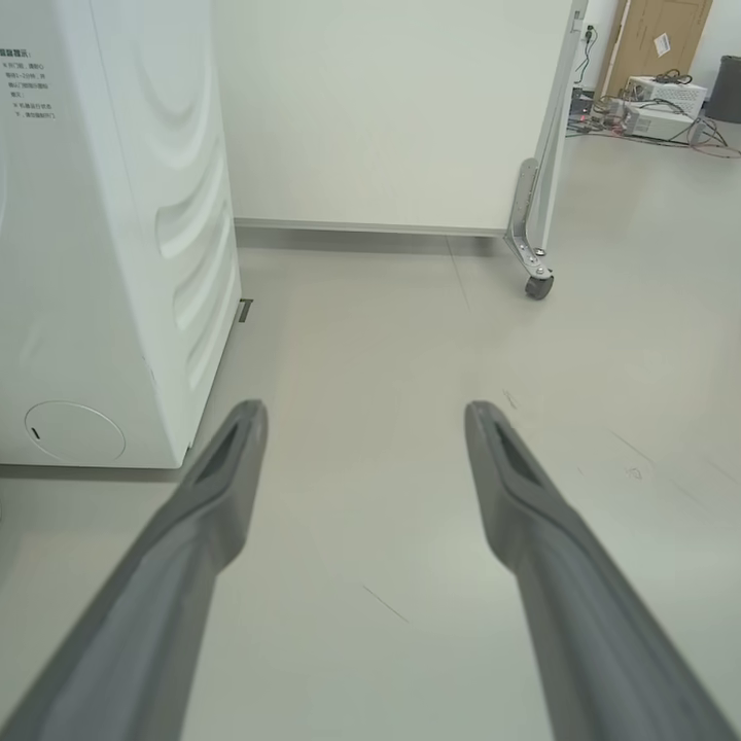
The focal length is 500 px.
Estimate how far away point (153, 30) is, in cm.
49.4
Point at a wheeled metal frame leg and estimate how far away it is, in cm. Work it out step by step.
Location: (531, 253)
Endpoints: (518, 174), (534, 299)
Apparent size = sqrt((534 - 518)^2 + (299 - 174)^2) = 126 px
Physical size: about 26.8 cm
Distance from the camera = focal length * physical size / apparent size = 500 * 26.8 / 126 = 106.3 cm
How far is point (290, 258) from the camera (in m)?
1.153
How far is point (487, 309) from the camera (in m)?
1.014
